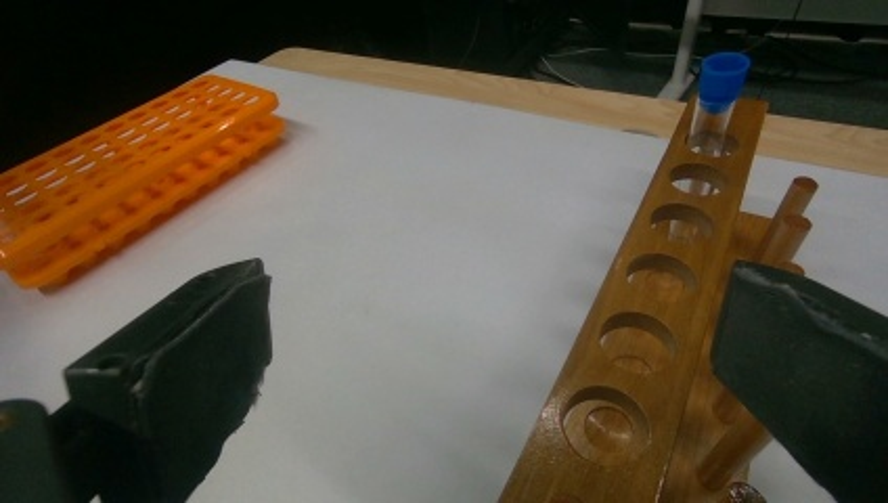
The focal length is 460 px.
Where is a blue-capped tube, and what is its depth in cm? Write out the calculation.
Position in the image: (725, 66)
Edge pixels: (704, 154), (728, 52)
Span in pixels = sqrt((728 - 704)**2 + (154 - 52)**2) = 105 px
Physical span ~ 4.3 cm
Distance from the camera = focal length * physical span / span in pixels = 460 * 4.3 / 105 = 18.8 cm
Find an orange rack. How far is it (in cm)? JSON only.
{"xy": [93, 193], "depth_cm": 33.5}
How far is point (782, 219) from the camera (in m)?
0.188
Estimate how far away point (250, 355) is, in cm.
7.8
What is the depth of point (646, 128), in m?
0.404
